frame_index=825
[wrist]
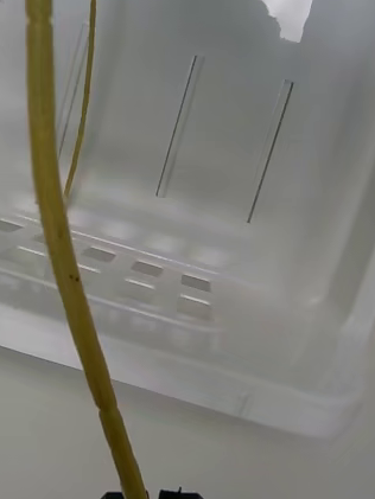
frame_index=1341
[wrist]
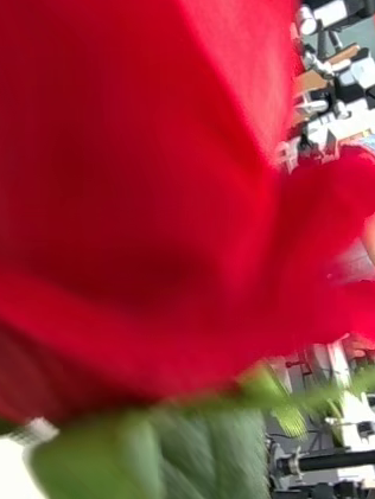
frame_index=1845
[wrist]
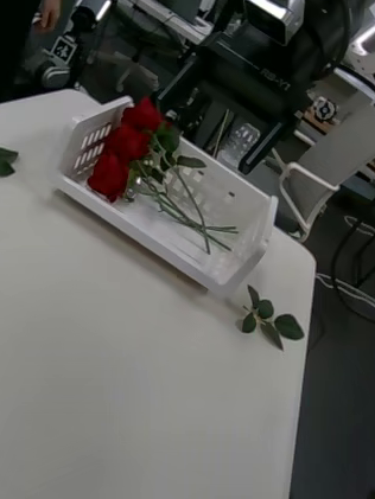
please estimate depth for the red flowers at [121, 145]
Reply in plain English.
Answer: Somewhere near 0.818 m.
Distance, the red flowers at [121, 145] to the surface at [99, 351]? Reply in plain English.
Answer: Roughly 0.403 m in a straight line.
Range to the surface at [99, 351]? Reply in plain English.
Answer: Depth: 0.558 m.
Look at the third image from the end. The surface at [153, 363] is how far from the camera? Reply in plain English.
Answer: 0.150 m, roughly.
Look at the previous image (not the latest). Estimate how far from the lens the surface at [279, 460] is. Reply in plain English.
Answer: Depth: 1.072 m.
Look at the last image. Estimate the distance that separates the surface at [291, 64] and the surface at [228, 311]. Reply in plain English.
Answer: Around 0.435 m, point to point.
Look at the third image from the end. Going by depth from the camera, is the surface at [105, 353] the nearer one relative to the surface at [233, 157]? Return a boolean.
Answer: True
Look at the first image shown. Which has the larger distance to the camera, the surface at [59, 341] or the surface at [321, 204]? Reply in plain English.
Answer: The surface at [321, 204], it's more distant.
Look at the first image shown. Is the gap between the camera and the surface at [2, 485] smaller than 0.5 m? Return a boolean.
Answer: True
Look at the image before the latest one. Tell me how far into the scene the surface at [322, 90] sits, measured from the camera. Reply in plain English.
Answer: It's 3.724 m away.
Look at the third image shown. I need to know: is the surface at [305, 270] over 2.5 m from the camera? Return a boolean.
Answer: False
